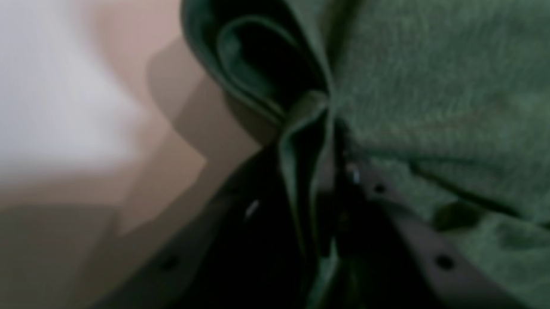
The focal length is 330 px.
- How far are the spot at [512, 156] and the spot at [118, 118] from each other? Measure in metres. Just the number.
= 0.150
- Please report the distance between the lens and the spot at [118, 118]. Measure in metres. Just the number.
= 0.122
- Tell me the distance from the viewpoint to the spot at [543, 274]. Measure in metres. Just the number.
= 0.130
